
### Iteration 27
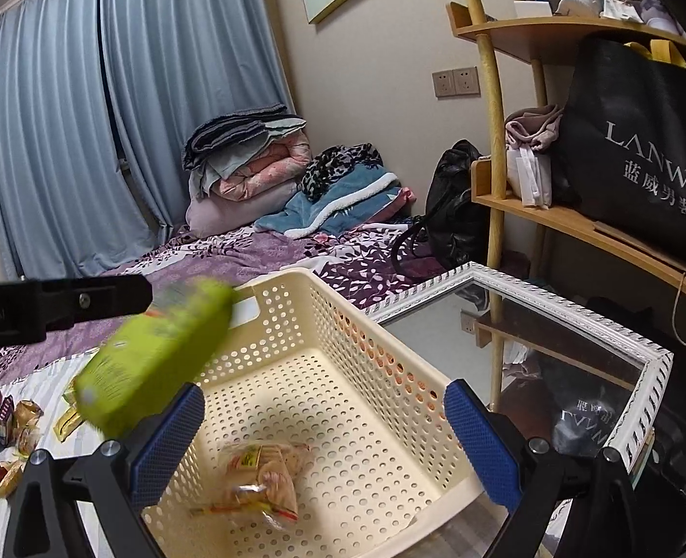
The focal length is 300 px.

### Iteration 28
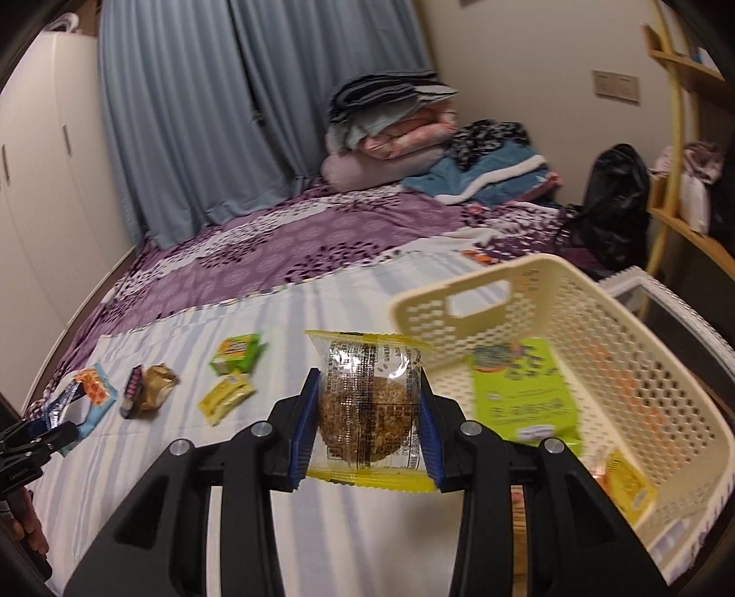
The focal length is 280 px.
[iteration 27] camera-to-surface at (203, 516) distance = 14.9 cm
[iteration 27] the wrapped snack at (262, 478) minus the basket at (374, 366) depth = -4.6 cm
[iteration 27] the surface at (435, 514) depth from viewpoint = 8.6 cm
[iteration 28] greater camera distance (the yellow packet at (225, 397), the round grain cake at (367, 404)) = the yellow packet
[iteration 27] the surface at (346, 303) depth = 24.6 cm
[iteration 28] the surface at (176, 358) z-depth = 41.9 cm
